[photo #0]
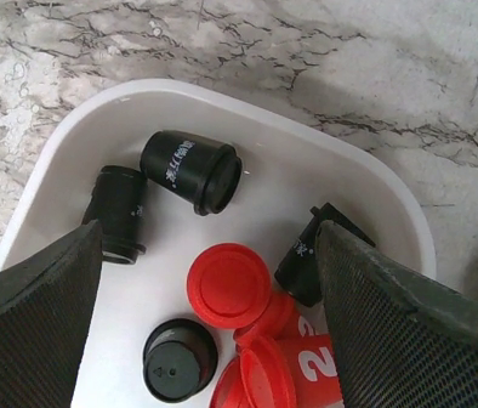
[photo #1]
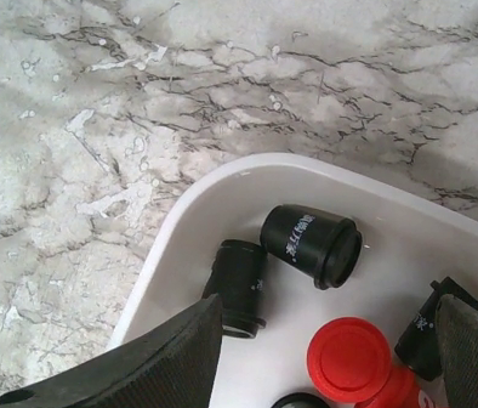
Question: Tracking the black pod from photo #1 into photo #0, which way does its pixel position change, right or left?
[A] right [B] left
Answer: B

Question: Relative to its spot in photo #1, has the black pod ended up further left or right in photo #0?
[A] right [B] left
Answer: B

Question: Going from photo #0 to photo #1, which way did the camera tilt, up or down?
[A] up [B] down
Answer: A

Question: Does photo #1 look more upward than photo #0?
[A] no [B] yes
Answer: B

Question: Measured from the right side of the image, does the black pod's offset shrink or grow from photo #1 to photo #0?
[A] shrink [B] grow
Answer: B

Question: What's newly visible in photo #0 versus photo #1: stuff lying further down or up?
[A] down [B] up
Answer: A

